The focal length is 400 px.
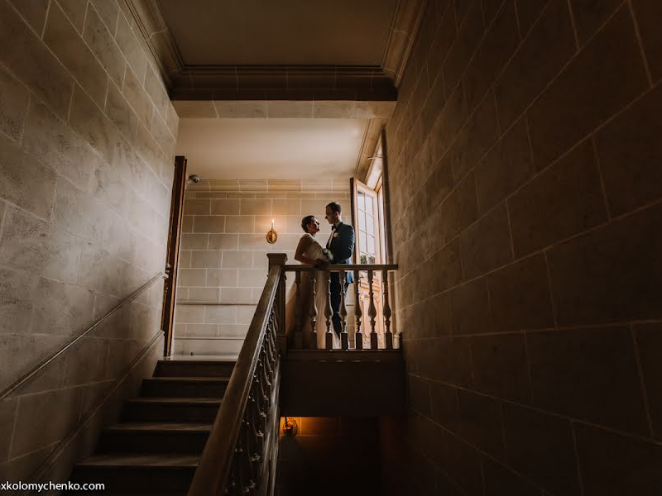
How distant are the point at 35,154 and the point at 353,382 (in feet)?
9.04

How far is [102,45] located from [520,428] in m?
3.43

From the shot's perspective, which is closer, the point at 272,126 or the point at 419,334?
the point at 419,334

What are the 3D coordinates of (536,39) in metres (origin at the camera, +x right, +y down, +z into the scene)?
(0.80, -0.81, 1.55)

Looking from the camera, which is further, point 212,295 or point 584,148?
point 212,295

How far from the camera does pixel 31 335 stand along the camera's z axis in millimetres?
2126

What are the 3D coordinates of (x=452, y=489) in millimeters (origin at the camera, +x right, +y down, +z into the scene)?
(731, 1455, 2412)

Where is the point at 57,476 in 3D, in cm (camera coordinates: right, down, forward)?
(-153, 128, 232)

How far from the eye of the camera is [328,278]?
12.7 feet

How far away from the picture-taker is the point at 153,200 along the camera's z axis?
372 cm

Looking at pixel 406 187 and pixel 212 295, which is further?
pixel 212 295

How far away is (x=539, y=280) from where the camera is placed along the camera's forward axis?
1.52 m

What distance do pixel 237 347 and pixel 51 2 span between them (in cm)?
473

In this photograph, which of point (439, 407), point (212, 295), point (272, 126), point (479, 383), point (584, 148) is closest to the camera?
point (584, 148)

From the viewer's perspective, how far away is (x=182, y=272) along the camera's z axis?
6.42 meters

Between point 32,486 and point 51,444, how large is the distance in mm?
239

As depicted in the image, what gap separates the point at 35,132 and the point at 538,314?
2.57 m

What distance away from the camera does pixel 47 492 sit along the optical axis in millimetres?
2221

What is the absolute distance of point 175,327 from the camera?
6.15 metres

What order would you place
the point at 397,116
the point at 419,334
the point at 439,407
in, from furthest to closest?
the point at 397,116
the point at 419,334
the point at 439,407

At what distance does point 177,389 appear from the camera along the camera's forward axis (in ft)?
11.3

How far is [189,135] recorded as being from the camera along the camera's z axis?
17.5 ft

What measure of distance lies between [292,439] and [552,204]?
4.62m
